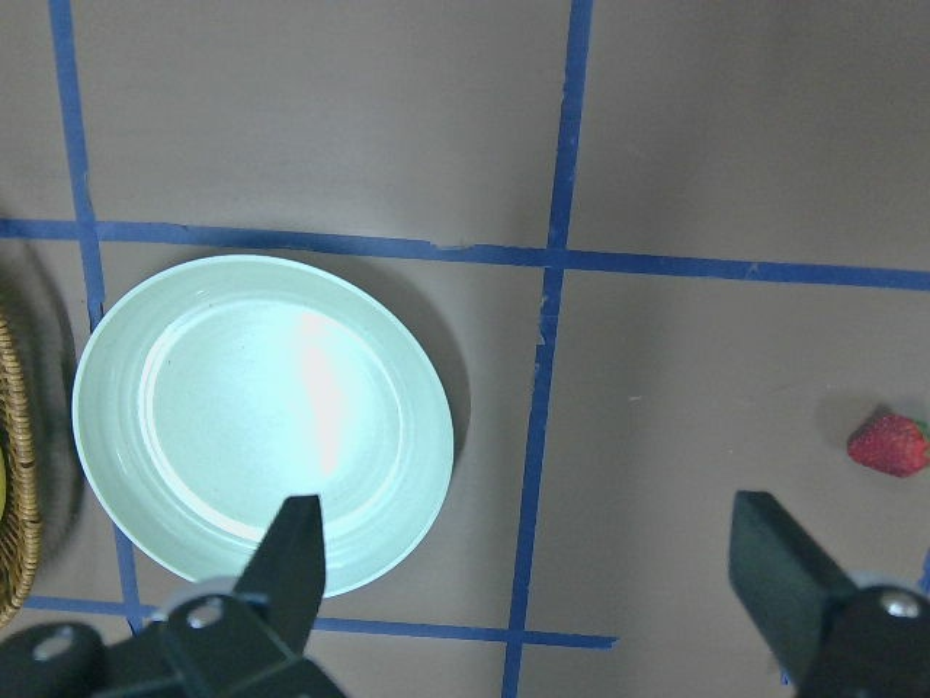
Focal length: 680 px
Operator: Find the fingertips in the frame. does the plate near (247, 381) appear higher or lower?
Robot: higher
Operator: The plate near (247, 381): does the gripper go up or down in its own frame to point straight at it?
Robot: down
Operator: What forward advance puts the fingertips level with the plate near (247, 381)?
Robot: 0.199 m
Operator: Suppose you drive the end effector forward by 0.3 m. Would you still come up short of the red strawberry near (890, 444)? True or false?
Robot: false
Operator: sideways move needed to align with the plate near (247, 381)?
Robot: left 0.138 m
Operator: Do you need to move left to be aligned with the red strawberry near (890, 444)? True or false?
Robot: false
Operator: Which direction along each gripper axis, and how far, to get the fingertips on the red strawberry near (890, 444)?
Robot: right 0.196 m, down 0.049 m and forward 0.184 m
